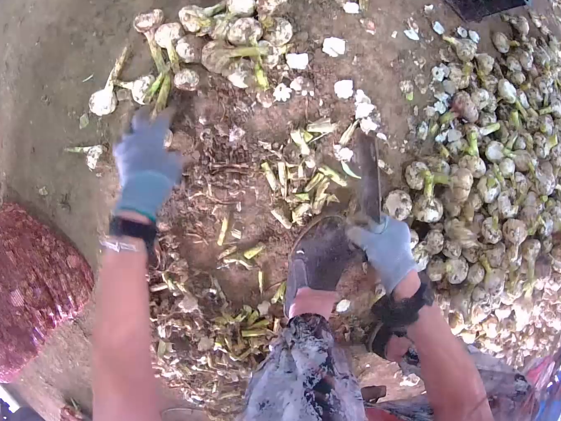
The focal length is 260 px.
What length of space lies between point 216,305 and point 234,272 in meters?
0.086

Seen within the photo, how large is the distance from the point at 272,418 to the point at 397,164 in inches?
18.56

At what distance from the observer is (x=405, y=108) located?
0.437 m

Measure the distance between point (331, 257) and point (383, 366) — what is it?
0.483 m

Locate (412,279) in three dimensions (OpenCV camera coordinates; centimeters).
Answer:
(17.4, 8.5, 29.4)

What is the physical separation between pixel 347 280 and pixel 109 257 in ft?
1.535

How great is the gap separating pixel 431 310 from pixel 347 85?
14.92 inches

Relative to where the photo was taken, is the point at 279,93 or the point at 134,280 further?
the point at 279,93

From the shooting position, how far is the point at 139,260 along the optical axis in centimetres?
27.2

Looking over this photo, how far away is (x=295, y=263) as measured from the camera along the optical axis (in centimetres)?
47.0

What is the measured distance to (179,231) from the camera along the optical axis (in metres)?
0.479

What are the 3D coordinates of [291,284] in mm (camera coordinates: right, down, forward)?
(22, 144, 487)

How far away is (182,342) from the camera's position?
1.647 feet

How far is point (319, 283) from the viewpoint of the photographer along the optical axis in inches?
18.59

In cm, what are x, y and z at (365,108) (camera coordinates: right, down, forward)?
(15.4, -18.4, 41.8)

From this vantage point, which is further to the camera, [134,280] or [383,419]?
[383,419]

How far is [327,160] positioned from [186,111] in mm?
270

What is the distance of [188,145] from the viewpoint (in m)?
0.433

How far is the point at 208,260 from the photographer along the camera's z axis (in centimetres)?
50.4

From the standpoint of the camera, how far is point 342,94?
16.37 inches
